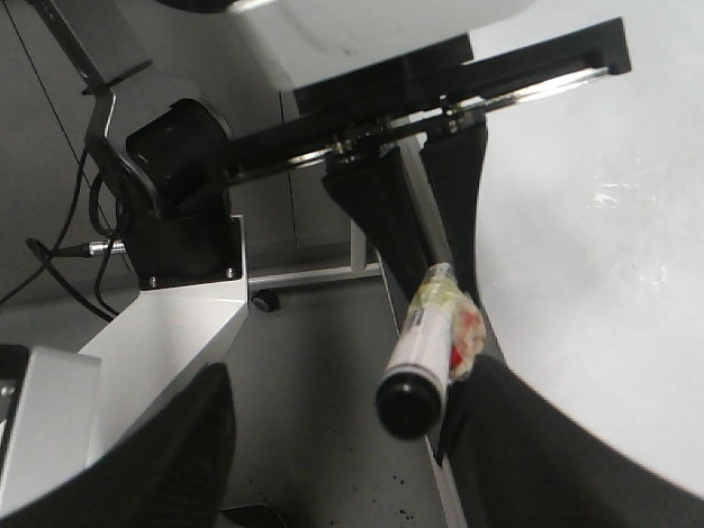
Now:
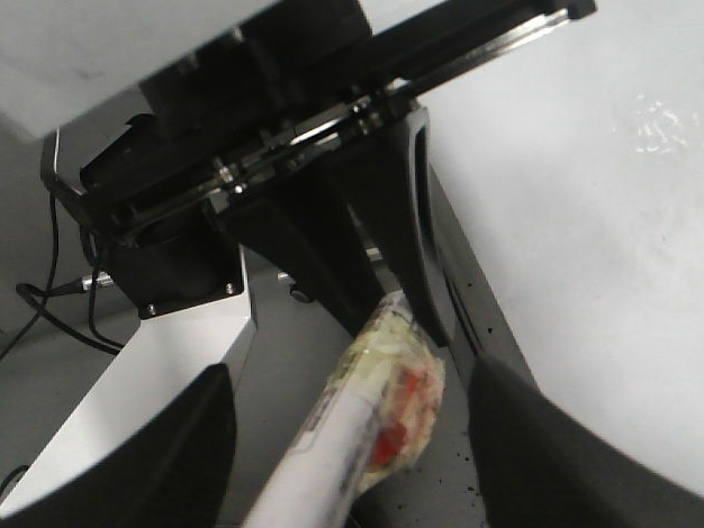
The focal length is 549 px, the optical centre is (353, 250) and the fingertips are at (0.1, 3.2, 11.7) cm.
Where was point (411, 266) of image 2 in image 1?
[466, 241]
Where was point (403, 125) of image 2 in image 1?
[484, 129]
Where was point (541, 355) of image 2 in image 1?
[520, 355]
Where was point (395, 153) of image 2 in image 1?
[478, 149]
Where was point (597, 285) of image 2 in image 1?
[575, 300]
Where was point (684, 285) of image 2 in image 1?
[645, 304]
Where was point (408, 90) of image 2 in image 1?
[484, 106]
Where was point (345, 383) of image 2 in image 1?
[429, 306]
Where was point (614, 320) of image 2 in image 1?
[586, 329]
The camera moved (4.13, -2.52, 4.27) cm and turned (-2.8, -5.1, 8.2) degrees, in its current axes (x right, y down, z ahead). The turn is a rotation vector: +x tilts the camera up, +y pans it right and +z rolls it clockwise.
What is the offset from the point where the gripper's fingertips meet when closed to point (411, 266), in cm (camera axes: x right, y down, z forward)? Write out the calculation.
In image 1: (466, 241)
Lens distortion: small
Without the rotation = (466, 241) rotated by (2.8, 5.1, -8.2) degrees = (514, 194)
Shift in x = 514 - 411 = 103 px
Pixels from centre = 514 - 353 = 161 px
Depth = (focal length * move right - pixels from centre * move ahead) / shift = (549 * 4.13 - 161 * 4.27) / 103 = (2267.37 - 687.47) / 103 = 1579.9 / 103 = 15.3 cm
Right of the camera = (x - centre x) * depth / focal length = (411 - 353) * 15.3 / 549 = 1.6 cm
Down from the camera = (y - centre y) * depth / focal length = (266 - 250) * 15.3 / 549 = 0.4 cm
From the fingertips = (right, down, depth) - fingertips = (1.6, 0.4, 15.3) - (0.1, 3.2, 11.7) = (1.5, -2.8, 3.6) cm
Between the fingers? no
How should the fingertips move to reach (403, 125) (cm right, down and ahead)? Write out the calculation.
In image 1: (484, 129)
Lens distortion: small
Without the rotation = (484, 129) rotated by (2.8, 5.1, -8.2) degrees = (517, 75)
Shift in x = 517 - 403 = 114 px
Pixels from centre = 517 - 353 = 164 px
Depth = (focal length * move right - pixels from centre * move ahead) / shift = (549 * 4.13 - 164 * 4.27) / 114 = (2267.37 - 700.28) / 114 = 1567.09 / 114 = 13.7 cm
Right of the camera = (x - centre x) * depth / focal length = (403 - 353) * 13.7 / 549 = 1.2 cm
Down from the camera = (y - centre y) * depth / focal length = (125 - 250) * 13.7 / 549 = -3.1 cm
From the fingertips = (right, down, depth) - fingertips = (1.2, -3.1, 13.7) - (0.1, 3.2, 11.7) = (1.1, -6.3, 2.0) cm
Between the fingers? no
